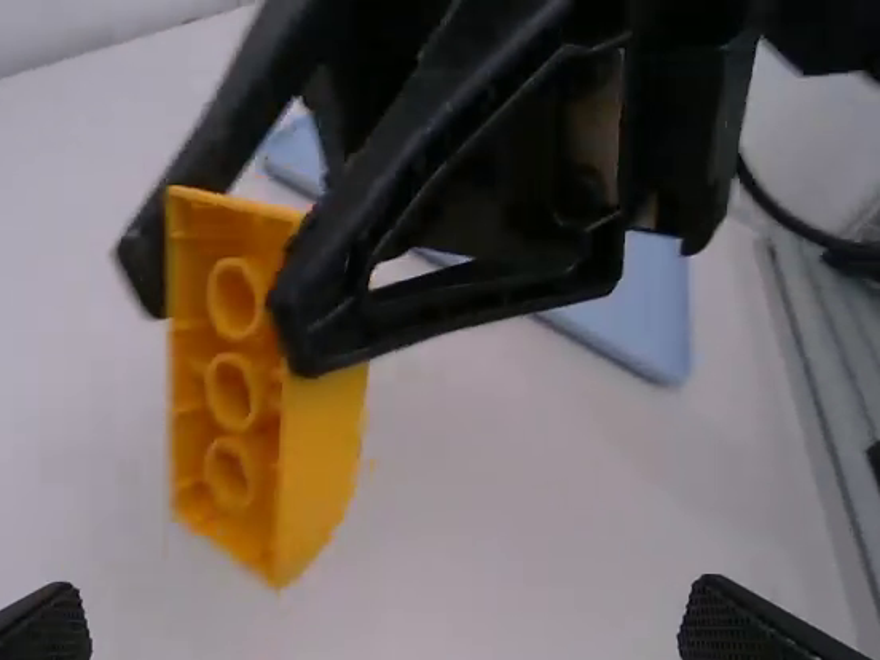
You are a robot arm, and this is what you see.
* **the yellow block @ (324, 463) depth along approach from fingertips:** 1 cm
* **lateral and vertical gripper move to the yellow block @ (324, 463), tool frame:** left 1 cm and up 2 cm
